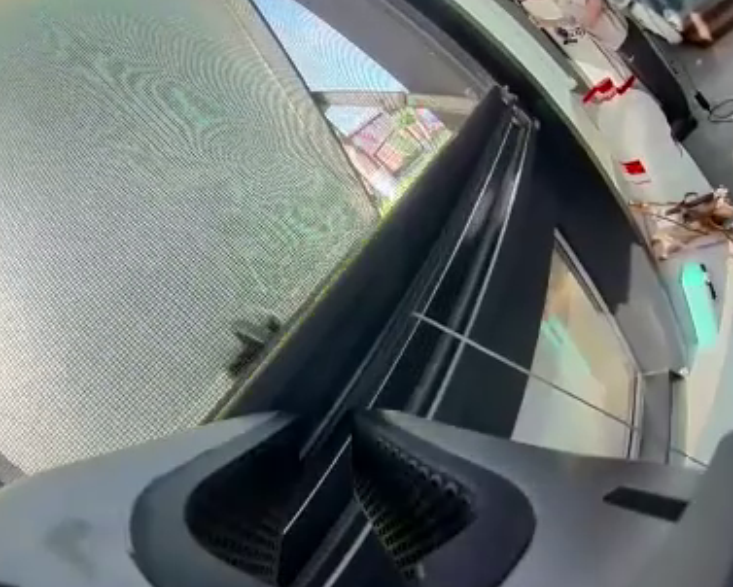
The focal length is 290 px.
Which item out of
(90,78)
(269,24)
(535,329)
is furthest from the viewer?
(269,24)

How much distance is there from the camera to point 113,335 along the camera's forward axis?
308mm

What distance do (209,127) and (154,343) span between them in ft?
1.159

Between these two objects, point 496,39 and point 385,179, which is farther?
point 385,179

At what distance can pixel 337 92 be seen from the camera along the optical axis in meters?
0.489

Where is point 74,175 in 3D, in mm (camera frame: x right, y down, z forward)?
(-376, -149, 253)

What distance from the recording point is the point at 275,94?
48.0 centimetres

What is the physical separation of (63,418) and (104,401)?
0.062 meters

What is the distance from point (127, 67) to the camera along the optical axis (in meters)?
0.277

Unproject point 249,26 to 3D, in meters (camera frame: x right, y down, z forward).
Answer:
(-0.210, -0.518, 0.408)

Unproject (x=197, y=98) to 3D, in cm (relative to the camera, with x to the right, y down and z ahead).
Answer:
(-26.9, -32.0, 36.9)

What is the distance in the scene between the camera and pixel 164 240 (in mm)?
356

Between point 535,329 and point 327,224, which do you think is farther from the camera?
point 327,224

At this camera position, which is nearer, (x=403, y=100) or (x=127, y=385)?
(x=127, y=385)

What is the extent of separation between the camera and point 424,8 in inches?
12.77

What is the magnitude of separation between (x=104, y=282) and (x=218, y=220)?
0.641 feet

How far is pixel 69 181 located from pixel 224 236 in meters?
0.242

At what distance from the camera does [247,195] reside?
0.455 m

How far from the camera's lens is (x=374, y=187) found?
62.3 centimetres

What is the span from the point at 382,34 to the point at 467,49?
139 mm

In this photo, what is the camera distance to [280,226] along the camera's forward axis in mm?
508

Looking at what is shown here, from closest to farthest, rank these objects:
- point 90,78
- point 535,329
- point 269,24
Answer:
point 535,329 < point 90,78 < point 269,24

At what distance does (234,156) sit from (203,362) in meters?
0.344
